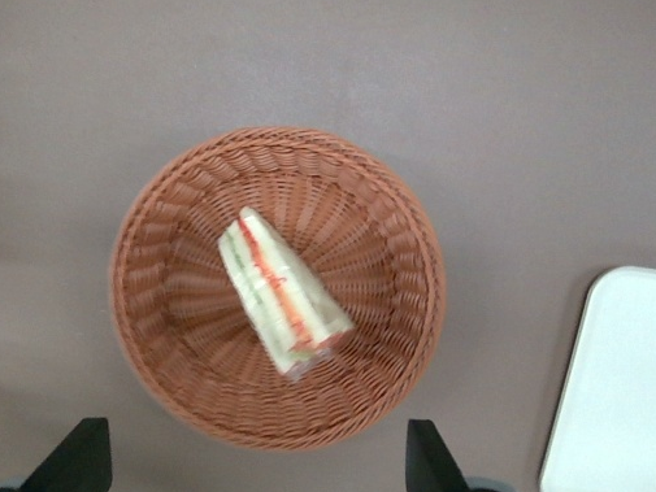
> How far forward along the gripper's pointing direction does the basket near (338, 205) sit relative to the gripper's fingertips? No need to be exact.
approx. 314mm
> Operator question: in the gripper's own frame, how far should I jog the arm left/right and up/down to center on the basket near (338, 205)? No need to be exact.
right: 49mm and up: 56mm
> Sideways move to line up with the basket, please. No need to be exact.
right: 49mm
